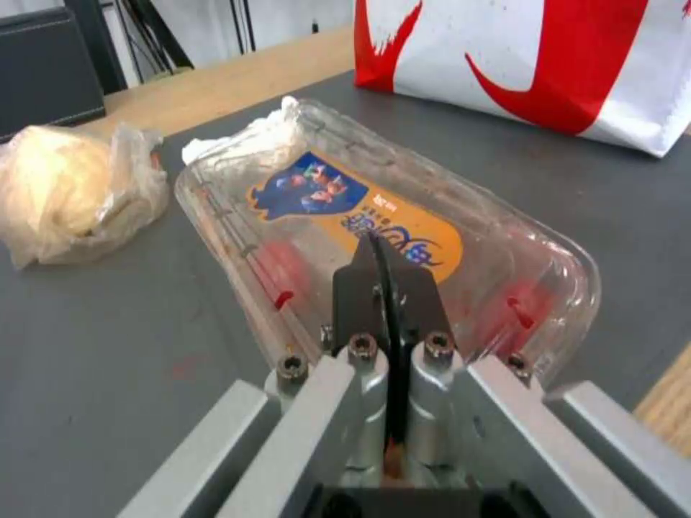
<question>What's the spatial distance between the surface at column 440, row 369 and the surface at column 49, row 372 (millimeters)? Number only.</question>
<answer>187</answer>
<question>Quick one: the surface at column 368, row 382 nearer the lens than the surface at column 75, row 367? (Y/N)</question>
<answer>Y</answer>
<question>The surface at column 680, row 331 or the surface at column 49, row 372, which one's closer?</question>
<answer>surface at column 680, row 331</answer>
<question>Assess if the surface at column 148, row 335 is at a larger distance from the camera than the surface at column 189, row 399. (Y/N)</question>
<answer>Y</answer>
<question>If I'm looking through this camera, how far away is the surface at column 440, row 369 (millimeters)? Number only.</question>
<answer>92</answer>
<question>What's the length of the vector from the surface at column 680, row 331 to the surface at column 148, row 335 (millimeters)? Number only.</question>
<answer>246</answer>
